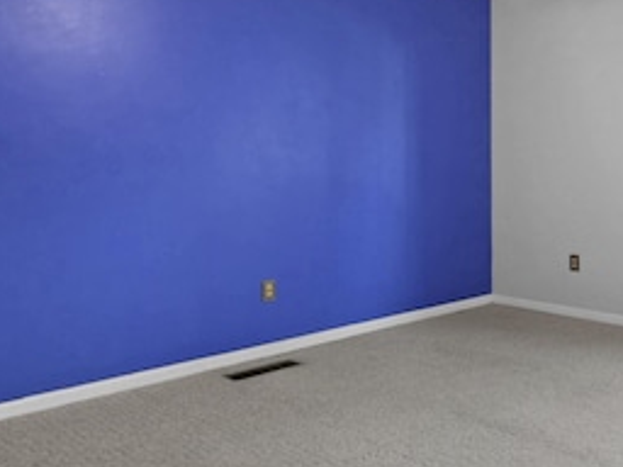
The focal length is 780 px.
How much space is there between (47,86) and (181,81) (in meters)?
0.66

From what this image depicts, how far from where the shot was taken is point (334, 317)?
496cm

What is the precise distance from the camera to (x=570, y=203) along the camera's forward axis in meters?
5.16

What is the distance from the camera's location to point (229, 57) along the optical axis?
4455 mm

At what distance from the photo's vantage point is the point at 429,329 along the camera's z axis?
5031 mm

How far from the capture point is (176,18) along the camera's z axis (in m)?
4.26

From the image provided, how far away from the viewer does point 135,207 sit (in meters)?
4.22

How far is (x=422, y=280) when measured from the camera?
538 cm

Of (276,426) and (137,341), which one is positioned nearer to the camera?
(276,426)

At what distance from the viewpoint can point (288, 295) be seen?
4.77 metres

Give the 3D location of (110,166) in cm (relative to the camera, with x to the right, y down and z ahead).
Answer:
(-93, -33, 413)

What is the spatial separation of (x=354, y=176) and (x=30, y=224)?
1.87m

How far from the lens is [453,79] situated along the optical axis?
546cm

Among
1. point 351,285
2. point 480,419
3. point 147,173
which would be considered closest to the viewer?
point 480,419

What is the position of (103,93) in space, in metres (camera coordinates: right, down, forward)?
(-0.96, -0.68, 4.07)

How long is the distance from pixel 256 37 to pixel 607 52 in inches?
87.1

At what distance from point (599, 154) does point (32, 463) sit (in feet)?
11.9

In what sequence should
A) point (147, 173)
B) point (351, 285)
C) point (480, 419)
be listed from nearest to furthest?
1. point (480, 419)
2. point (147, 173)
3. point (351, 285)

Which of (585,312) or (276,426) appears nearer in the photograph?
(276,426)

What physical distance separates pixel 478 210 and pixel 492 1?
61.5 inches

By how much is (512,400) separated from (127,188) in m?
2.16

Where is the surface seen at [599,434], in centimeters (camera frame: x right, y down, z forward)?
(117, 83, 306)

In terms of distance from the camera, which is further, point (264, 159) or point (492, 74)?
point (492, 74)
